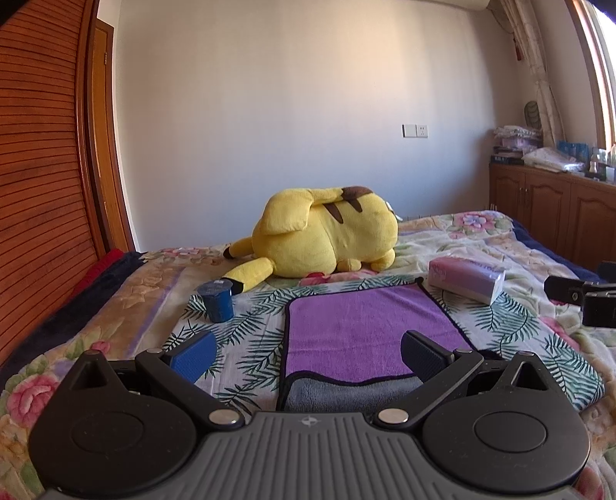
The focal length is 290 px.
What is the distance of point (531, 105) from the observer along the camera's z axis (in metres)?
1.26

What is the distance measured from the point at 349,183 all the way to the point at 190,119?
1012 millimetres

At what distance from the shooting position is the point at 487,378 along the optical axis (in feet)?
0.26

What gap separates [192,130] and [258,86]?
46.1 cm

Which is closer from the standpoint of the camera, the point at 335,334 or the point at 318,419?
the point at 318,419

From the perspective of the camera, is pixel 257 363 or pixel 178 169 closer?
pixel 257 363

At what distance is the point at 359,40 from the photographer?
127.3cm

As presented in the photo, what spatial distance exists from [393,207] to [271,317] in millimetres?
1362

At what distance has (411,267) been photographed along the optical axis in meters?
0.69

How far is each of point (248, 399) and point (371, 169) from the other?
1510mm

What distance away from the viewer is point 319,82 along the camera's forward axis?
4.500 feet

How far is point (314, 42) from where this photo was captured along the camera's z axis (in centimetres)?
127.4

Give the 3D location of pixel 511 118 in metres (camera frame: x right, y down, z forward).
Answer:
(1.381, -1.019, 1.416)

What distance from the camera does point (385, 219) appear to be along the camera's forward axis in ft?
2.23

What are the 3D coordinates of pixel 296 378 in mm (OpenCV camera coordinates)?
(-16, 123, 299)

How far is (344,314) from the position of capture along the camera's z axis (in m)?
0.48

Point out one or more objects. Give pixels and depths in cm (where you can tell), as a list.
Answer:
- wardrobe [39, 192]
- pink tissue pack [466, 281]: 47.9 cm
- purple towel [358, 327]: 43.9 cm
- blue cup [218, 300]: 47.4 cm
- yellow plush toy [327, 242]: 67.5 cm

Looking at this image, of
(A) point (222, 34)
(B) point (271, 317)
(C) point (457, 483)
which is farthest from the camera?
(A) point (222, 34)
